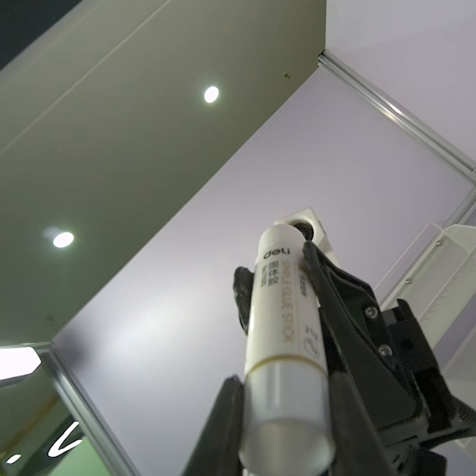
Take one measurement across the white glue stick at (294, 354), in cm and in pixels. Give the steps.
Actual size: about 2.3 cm
Opposite edges: (246, 351), (325, 356)
Size in the image = sqrt((325 - 246)^2 + (356 - 351)^2) = 79 px
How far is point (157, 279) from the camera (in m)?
0.85
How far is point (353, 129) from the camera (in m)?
0.90
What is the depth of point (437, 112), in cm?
78.7
